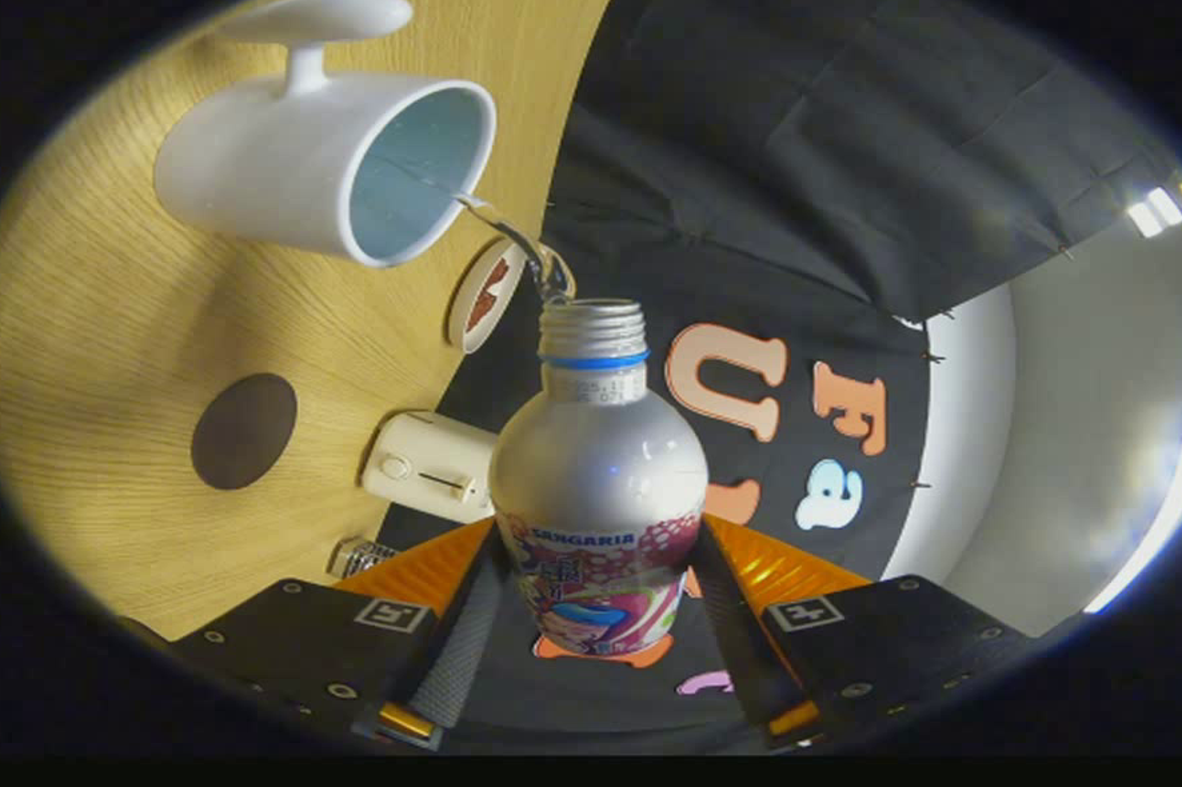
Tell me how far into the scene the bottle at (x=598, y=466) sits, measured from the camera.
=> 10.3 cm
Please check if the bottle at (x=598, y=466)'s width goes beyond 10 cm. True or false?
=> false
